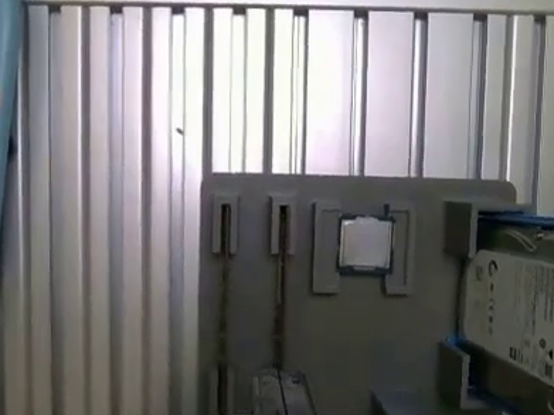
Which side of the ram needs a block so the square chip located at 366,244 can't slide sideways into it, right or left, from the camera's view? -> Right
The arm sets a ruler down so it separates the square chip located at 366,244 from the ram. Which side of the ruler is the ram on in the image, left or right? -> Left
